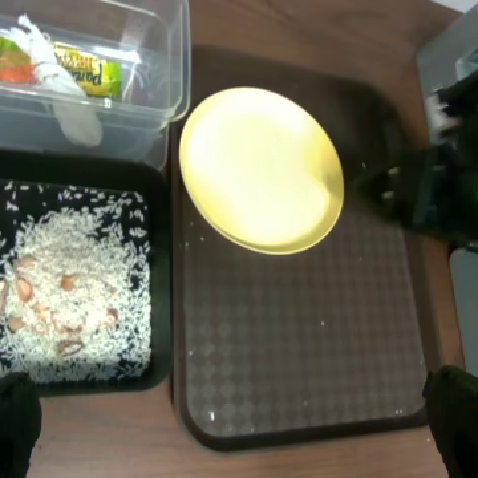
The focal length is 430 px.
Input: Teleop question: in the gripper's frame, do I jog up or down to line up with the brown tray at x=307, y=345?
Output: down
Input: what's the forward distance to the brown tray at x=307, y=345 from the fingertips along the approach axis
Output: roughly 10.3 inches
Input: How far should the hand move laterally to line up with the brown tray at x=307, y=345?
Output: 3.0 inches to the right
